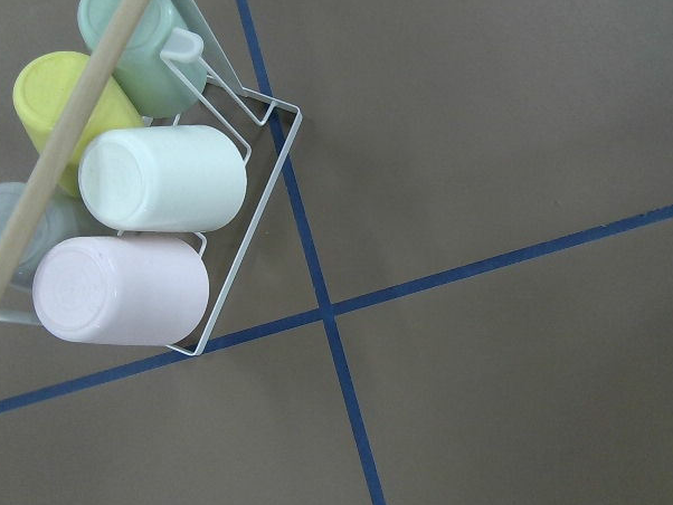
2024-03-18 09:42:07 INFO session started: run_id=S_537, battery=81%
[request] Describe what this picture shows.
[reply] Several pastel-coloured cups sit in a pale wire rack on a grey-brown surface with crossing blue lines, and a light wooden-looking bar passes over the rack.
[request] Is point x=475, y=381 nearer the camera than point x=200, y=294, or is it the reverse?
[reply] point x=200, y=294
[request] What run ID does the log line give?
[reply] S_537
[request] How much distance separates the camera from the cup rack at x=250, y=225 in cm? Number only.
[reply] 44.6
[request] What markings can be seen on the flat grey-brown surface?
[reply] Straight blue lines run across it and cross each other.
